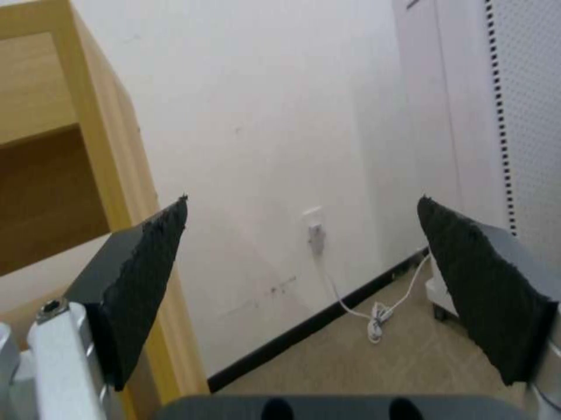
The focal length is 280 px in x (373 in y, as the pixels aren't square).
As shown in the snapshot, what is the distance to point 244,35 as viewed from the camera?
1032 millimetres

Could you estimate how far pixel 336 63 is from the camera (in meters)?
1.159

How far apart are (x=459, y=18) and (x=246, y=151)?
699 millimetres

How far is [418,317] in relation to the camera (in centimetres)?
103.0

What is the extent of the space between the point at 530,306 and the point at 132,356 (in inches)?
4.26

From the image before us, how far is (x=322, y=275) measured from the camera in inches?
46.05

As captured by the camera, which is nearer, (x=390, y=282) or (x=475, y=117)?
(x=475, y=117)

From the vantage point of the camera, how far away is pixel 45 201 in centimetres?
55.9

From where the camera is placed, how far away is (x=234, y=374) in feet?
3.494

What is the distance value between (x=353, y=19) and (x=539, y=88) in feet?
2.340

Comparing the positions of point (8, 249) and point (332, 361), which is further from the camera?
point (332, 361)

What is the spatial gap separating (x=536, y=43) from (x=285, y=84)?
0.728 meters

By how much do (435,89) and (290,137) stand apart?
514 millimetres

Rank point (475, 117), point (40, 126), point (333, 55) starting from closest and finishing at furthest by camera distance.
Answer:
point (40, 126) < point (475, 117) < point (333, 55)

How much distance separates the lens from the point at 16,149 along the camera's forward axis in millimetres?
310

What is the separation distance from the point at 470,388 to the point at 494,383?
0.198 ft

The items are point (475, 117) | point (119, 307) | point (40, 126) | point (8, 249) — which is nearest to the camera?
point (119, 307)

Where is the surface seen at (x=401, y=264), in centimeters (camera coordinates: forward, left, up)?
(130.6, -55.8, -19.5)

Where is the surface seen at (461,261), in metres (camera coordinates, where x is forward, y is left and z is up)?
(0.097, -0.062, -0.014)

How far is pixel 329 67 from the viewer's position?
3.767 ft

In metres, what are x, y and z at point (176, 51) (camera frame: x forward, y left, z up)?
(0.957, 0.359, 0.404)

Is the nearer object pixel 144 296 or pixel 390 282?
pixel 144 296

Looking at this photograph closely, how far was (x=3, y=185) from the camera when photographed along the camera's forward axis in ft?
1.693
